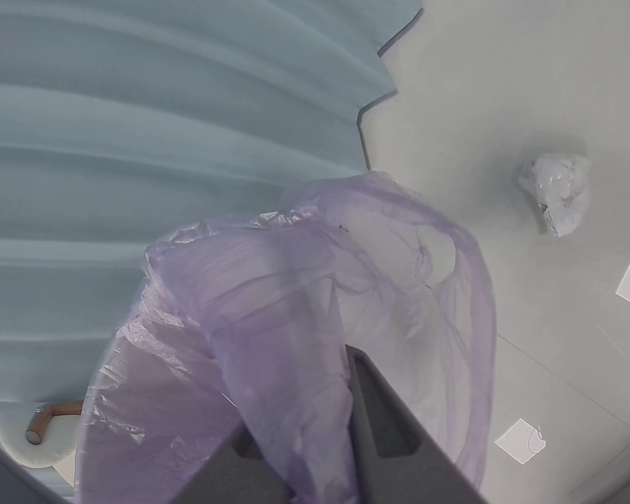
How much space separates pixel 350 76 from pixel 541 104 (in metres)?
0.37

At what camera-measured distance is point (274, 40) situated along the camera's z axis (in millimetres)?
366

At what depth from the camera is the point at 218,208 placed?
1.474 ft

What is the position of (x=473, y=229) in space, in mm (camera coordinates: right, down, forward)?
(280, -36, 410)

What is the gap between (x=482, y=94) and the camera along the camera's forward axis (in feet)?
1.22

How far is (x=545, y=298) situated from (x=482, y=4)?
1.886 ft

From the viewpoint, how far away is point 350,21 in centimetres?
39.4

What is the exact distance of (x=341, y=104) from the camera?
20.97 inches

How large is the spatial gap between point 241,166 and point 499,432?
0.70m

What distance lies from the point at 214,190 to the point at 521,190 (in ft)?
1.73

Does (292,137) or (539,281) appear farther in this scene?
(292,137)

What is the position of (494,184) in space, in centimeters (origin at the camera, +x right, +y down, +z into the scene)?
(30.7, -11.0, 37.5)

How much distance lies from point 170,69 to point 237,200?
251mm

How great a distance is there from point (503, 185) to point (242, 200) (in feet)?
1.54

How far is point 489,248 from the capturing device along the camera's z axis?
0.39 metres

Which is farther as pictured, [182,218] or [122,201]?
[182,218]

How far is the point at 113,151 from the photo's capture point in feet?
1.09

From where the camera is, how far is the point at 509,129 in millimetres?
342

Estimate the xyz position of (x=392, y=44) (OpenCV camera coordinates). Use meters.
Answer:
(0.193, -0.524, 0.522)

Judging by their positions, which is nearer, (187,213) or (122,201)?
(122,201)

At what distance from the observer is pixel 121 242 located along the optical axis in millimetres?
337
